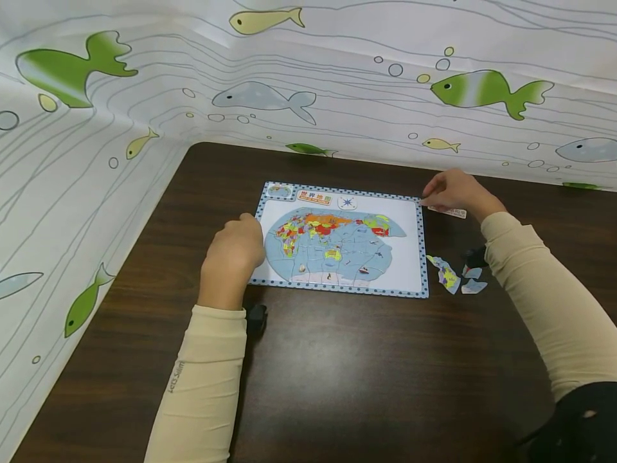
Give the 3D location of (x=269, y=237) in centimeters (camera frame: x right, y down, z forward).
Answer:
(-6.4, 1.2, 51.4)

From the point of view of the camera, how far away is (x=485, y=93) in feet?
1.369

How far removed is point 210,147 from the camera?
2.112ft

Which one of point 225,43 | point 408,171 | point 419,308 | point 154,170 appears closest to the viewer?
point 225,43

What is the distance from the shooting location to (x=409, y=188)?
0.681 metres

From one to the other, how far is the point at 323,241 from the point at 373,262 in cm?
9.2

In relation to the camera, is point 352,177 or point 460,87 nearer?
point 460,87

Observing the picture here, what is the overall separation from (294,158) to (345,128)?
0.624 ft

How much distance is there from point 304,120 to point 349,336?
15.83 inches

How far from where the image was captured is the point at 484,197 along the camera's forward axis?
395 millimetres

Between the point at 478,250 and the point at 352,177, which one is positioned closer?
the point at 478,250

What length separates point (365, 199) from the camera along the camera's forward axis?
0.557 m

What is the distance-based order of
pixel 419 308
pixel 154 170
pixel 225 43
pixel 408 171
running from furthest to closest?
pixel 408 171 > pixel 154 170 > pixel 419 308 > pixel 225 43

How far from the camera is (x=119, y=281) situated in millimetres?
479

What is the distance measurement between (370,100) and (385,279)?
1.038 ft

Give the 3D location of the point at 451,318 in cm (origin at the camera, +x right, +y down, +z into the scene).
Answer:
(22.0, 15.0, 43.3)

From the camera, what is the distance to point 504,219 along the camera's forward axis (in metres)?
0.360

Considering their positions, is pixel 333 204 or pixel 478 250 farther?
pixel 333 204

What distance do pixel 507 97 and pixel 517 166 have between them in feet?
0.590

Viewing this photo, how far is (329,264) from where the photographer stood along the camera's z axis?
48.4 cm

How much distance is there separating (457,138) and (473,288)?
0.293m

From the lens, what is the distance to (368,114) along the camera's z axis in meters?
0.489

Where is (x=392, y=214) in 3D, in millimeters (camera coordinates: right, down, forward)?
(155, -36, 538)
